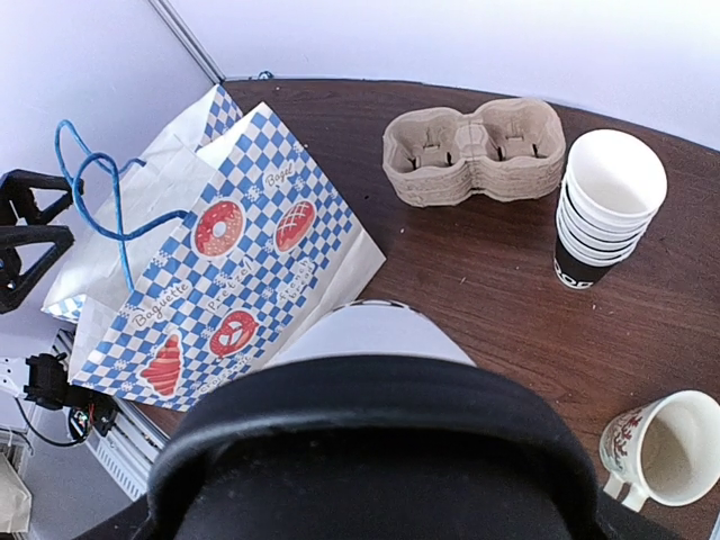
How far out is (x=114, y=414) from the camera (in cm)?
52.2

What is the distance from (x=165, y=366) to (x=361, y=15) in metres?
0.585

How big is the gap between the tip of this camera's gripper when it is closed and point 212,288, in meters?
0.242

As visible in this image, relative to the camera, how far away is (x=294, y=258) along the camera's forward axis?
1.170 ft

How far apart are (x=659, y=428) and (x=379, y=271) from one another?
388 millimetres

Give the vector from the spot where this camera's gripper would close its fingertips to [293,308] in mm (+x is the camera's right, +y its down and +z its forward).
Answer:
(-76, -12, 296)

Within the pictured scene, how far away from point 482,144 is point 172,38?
0.775 meters

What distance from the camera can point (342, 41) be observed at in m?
0.610

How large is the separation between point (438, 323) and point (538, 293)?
0.127 metres

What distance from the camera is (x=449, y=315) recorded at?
1.462 feet

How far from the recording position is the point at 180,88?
0.787 metres

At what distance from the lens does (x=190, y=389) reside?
330 mm

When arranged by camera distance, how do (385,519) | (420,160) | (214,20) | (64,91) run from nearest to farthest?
(385,519)
(420,160)
(64,91)
(214,20)

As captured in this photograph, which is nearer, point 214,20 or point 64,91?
point 64,91

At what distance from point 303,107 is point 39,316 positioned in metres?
0.729

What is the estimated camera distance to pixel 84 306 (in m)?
0.259

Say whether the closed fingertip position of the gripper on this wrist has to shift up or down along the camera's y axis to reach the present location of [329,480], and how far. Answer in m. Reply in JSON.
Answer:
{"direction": "up", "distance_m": 0.026}

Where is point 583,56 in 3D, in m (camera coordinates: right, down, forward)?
(0.311, -0.301, 0.427)

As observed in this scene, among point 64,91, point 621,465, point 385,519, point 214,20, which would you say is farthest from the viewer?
point 214,20

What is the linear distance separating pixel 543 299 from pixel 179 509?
0.434 metres

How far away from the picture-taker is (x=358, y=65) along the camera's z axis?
0.658m

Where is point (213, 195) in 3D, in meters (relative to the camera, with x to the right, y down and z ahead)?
(-0.111, -0.053, 0.261)

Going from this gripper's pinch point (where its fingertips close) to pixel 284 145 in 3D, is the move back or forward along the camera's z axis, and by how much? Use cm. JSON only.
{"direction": "forward", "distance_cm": 20.9}

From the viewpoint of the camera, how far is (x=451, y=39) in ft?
1.691

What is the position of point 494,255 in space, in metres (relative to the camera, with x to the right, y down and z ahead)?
(0.161, -0.014, 0.458)

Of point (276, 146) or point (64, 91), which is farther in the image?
point (64, 91)
